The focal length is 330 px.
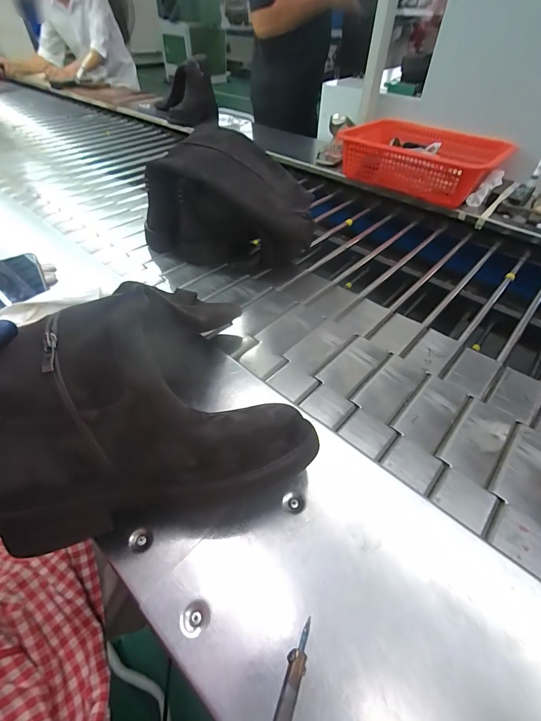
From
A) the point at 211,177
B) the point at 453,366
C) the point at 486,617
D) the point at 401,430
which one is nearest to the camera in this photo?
the point at 486,617

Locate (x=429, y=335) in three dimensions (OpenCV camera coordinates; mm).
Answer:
(271, -42, 562)

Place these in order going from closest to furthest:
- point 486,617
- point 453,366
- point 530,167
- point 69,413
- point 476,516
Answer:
point 69,413
point 486,617
point 476,516
point 453,366
point 530,167

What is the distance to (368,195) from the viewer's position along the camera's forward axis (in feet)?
3.17

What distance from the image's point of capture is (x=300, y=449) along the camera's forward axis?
0.961 feet

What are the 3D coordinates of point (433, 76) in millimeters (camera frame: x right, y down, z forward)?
(478, -834, 968)

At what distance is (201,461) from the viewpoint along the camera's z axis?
0.27 meters

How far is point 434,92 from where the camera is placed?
1017 mm

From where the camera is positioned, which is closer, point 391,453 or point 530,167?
point 391,453

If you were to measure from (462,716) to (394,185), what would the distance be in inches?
39.01

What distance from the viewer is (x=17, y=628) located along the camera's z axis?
355mm

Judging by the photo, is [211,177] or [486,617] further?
[211,177]

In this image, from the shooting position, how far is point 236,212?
639 mm

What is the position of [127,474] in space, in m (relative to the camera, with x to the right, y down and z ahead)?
(-0.115, 0.091, 0.264)

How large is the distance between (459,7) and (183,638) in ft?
4.39

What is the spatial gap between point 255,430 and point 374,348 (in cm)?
32.9

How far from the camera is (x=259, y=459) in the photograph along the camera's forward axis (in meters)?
0.28

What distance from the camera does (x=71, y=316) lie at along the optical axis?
0.27m

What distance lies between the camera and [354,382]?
496 mm

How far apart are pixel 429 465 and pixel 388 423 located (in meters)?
0.07

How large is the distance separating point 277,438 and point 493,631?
237mm

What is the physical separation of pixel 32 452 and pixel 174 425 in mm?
106

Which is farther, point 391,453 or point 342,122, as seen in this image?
point 342,122
